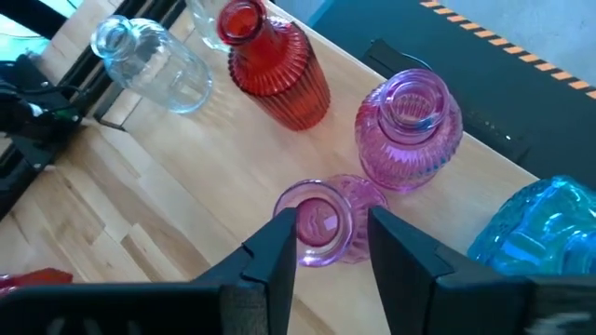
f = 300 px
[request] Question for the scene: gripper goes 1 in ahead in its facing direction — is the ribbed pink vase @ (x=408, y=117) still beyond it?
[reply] Yep.
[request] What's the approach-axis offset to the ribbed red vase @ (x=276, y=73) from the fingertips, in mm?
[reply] 103 mm.
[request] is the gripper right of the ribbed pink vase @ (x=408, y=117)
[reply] Nope.
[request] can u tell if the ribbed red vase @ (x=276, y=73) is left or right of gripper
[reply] Left.
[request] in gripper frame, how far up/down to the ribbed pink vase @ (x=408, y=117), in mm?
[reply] Up: 26 mm.
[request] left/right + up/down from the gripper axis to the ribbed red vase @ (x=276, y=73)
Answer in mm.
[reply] Left: 28 mm; up: 44 mm.
